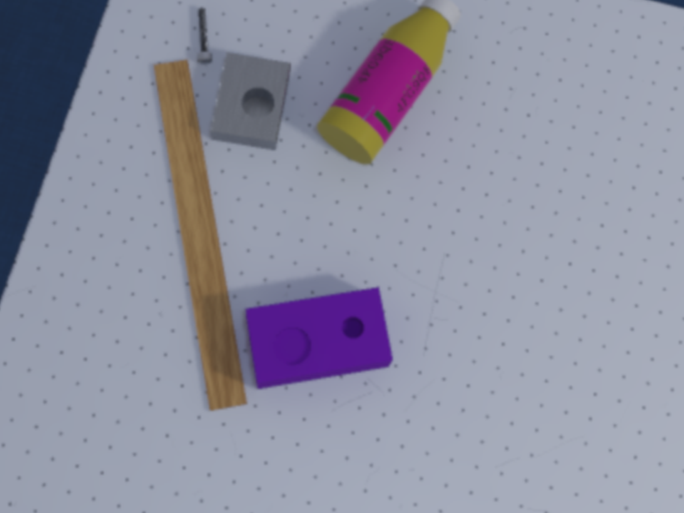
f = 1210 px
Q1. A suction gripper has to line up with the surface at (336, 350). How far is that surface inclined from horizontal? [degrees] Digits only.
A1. 0

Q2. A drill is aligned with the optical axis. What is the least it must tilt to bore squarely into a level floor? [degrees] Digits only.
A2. 14

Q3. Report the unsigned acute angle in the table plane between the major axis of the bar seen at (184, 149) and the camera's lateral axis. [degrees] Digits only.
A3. 79

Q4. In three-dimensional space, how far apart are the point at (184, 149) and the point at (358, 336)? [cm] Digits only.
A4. 18.8

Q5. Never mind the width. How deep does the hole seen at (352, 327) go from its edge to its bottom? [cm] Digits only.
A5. 1.1

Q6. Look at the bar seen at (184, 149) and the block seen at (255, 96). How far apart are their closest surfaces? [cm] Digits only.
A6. 0.7

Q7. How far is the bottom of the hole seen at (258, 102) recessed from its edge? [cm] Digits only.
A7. 1.9

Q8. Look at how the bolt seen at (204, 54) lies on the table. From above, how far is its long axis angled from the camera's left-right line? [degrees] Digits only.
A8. 85

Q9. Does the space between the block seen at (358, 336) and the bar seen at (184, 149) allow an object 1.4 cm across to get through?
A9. no

